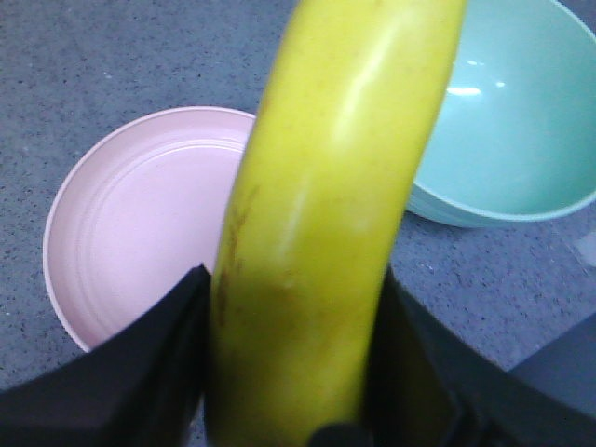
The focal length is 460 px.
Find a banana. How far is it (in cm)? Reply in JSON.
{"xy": [352, 97], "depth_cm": 9.0}
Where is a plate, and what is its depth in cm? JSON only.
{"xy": [135, 218], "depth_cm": 32.5}
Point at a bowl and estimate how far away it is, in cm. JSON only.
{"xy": [509, 155], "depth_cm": 37.1}
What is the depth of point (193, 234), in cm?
32.8
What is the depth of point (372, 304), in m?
0.100
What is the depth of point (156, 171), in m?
0.339
